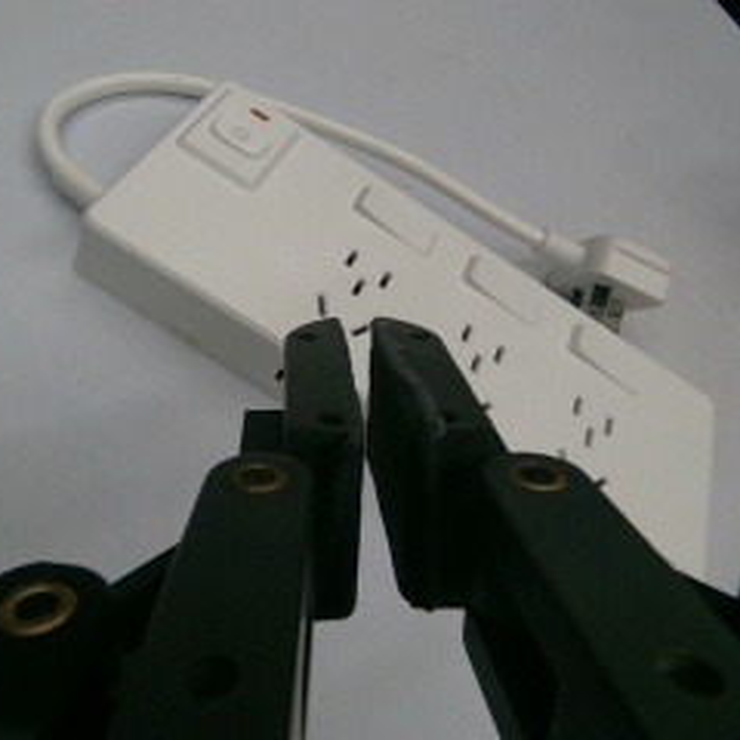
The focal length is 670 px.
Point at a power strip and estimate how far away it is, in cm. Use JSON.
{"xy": [254, 238], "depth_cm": 20.2}
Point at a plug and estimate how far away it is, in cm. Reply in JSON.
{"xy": [618, 282], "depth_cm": 25.3}
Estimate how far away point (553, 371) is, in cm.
22.1
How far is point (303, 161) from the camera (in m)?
0.23
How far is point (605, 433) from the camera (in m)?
0.22
